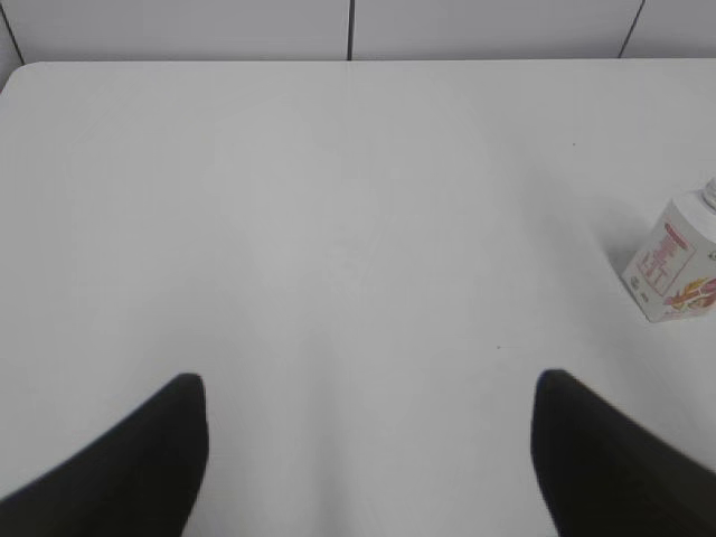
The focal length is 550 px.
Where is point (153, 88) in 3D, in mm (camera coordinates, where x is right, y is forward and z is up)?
(-229, 623, 181)

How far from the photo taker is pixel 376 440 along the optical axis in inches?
14.06

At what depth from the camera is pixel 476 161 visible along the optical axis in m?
0.56

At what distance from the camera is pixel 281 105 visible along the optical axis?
61.5 cm

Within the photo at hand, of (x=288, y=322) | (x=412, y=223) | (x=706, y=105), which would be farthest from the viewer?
(x=706, y=105)

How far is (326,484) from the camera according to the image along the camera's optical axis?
336 millimetres

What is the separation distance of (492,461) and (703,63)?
2.137ft

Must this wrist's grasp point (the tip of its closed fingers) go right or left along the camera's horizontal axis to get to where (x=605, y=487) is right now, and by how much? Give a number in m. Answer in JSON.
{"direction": "right", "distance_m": 0.037}

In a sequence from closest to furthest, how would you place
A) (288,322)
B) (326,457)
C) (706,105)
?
(326,457) → (288,322) → (706,105)

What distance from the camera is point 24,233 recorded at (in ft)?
1.52

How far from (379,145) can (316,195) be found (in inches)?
4.02

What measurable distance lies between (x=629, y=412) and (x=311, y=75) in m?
0.49

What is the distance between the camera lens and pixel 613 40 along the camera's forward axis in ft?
2.36

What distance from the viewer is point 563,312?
17.16 inches

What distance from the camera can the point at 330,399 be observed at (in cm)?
37.4

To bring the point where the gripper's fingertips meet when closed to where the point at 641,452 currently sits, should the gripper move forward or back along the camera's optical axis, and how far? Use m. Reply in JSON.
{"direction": "back", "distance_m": 0.035}

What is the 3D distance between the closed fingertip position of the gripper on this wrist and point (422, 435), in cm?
25.8

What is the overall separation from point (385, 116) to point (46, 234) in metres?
0.35

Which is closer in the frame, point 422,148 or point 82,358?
point 82,358

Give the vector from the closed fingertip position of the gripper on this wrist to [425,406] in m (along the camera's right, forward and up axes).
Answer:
(0.043, 0.255, -0.071)

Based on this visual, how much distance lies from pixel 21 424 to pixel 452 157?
0.43 m

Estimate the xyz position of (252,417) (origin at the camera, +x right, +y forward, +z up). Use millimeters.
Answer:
(-69, 363, -110)

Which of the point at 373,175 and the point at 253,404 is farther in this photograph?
the point at 373,175

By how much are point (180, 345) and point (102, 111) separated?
0.32 m

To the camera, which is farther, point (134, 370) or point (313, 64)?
point (313, 64)

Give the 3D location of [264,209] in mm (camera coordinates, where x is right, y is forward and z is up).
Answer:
(-85, 499, 37)

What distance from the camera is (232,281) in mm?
440
